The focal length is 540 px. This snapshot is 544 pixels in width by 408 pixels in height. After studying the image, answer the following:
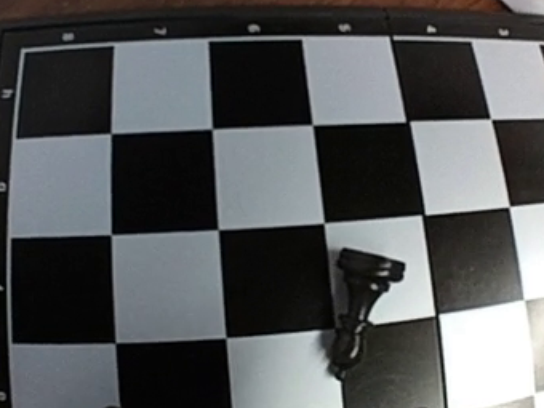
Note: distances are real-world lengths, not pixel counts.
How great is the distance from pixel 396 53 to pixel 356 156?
0.04 m

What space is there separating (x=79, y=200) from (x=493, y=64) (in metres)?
0.15

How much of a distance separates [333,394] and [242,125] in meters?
0.09

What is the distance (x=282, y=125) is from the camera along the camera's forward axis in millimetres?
168

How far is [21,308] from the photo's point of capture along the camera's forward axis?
14.5 cm

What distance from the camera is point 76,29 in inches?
6.60

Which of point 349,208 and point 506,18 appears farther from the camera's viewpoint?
point 506,18

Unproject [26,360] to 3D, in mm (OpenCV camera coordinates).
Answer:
(-71, 47, 142)

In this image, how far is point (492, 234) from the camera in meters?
0.17

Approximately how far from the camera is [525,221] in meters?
0.17

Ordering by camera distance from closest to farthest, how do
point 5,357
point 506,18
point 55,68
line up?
1. point 5,357
2. point 55,68
3. point 506,18

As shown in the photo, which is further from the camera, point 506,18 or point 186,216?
point 506,18

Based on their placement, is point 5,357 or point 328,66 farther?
point 328,66

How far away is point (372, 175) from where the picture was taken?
0.17m

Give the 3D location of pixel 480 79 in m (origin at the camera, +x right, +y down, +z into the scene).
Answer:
(0.075, -0.044, 0.180)

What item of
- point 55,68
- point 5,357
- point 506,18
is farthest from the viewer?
point 506,18

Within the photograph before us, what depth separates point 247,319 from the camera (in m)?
0.15

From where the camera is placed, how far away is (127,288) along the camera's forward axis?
0.493 feet

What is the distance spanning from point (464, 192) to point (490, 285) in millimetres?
31

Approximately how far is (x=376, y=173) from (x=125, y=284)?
0.274 feet

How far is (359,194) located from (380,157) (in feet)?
0.05

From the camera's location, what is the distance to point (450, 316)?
0.16 meters

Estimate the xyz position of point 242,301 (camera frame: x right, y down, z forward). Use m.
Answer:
(-0.008, 0.028, 0.153)
